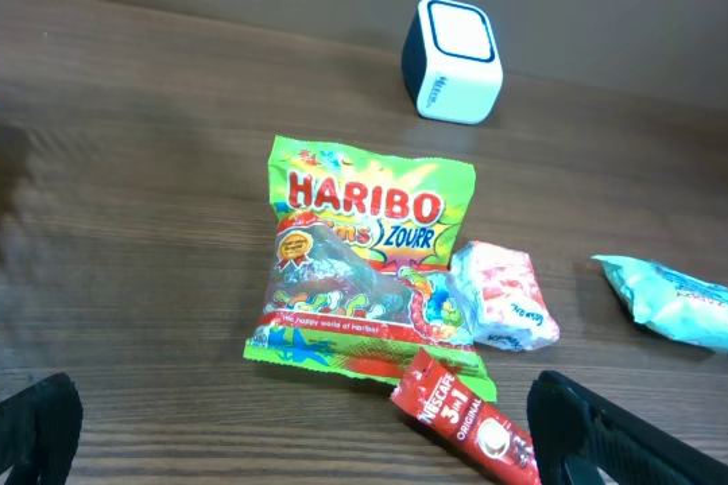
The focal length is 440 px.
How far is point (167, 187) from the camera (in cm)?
32.3
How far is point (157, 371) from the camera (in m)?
0.23
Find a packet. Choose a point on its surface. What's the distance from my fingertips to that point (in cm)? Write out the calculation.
Where the fingertips would meet: at (303, 398), depth ≈ 9.5 cm
Packet: at (391, 201), depth ≈ 29.2 cm
Ahead = object depth - fingertip depth = 29.2 - 9.5 = 19.7 cm
Right of the fingertips ≈ 5.6 cm
Down from the fingertips ≈ -6.2 cm
Total distance = √(ahead² + right² + down²) = √(19.7² + 5.6² + (-6.2)²) = 21.4 cm
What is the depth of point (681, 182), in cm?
50.5
